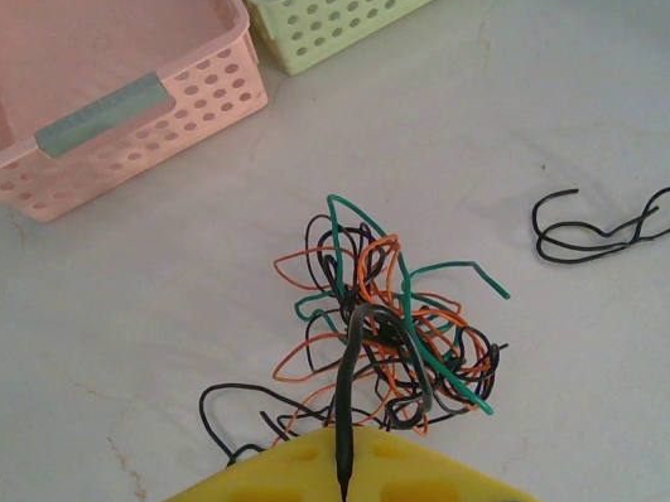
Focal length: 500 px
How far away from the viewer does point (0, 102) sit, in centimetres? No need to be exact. Point (0, 102) sits about 41 centimetres away.
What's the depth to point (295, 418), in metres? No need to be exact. Estimated at 0.29 metres.
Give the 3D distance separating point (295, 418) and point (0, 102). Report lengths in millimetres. About 351 millimetres apart.
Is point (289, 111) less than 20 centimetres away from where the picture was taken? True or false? False.
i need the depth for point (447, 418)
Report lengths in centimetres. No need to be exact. Depth: 28 centimetres.
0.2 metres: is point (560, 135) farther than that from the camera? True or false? True.
